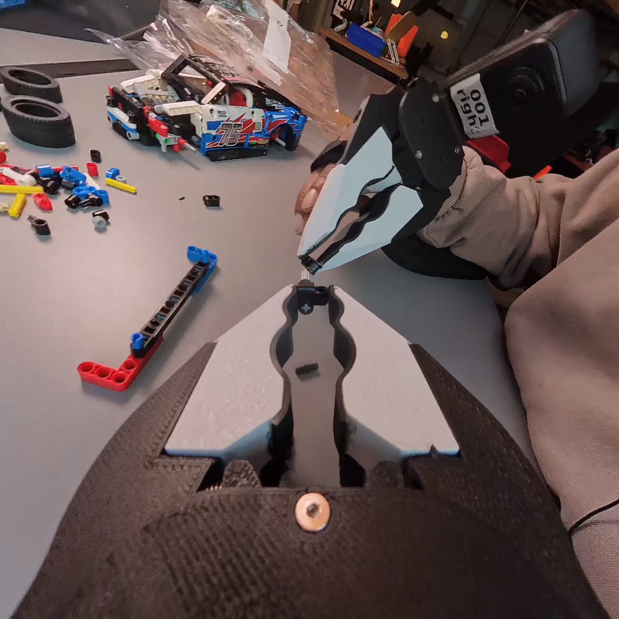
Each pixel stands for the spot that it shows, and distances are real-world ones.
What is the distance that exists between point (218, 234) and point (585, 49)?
0.828ft

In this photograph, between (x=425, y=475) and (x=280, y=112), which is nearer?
(x=425, y=475)

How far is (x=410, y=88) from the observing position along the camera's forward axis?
208 mm

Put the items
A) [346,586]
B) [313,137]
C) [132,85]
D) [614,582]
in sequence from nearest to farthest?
[346,586] → [614,582] → [132,85] → [313,137]

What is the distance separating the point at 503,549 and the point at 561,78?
20.6 cm

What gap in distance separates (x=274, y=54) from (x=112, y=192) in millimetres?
381

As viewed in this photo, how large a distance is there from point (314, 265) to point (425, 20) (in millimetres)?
6526

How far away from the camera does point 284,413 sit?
7.2 centimetres

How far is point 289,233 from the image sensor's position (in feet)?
0.994

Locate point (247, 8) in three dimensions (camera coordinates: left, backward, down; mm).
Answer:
(93, -448, -453)

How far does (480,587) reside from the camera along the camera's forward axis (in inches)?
1.59

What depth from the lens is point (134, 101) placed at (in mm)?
299

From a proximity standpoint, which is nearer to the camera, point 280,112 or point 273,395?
point 273,395

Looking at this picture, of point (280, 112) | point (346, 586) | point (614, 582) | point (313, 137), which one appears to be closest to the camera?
point (346, 586)

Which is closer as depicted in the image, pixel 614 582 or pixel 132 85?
pixel 614 582

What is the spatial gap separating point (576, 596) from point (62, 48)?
0.648 metres

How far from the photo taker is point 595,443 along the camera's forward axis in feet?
0.600

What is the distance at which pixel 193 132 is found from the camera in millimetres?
346

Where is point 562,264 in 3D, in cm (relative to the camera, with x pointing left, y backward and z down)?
(-24.1, -26.9, -4.2)

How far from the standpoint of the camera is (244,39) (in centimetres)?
44.6

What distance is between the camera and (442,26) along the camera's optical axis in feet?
15.159

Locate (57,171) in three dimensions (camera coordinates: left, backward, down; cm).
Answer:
(19.2, -22.5, -10.4)

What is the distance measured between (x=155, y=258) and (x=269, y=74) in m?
0.388
